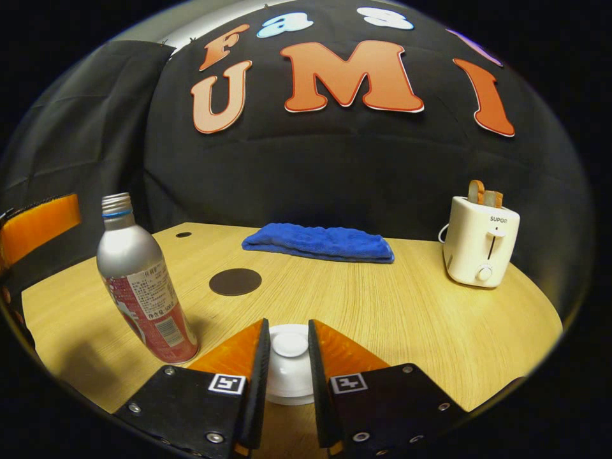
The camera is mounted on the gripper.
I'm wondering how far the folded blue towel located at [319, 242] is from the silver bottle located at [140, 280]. 38.6 cm.
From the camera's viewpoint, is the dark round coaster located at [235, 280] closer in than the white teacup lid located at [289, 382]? No.
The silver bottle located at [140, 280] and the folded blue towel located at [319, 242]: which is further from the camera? The folded blue towel.
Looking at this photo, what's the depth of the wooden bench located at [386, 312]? 25.2 cm.
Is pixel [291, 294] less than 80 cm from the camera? Yes.
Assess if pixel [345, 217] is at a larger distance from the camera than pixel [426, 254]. Yes.
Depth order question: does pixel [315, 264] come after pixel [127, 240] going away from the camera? Yes.
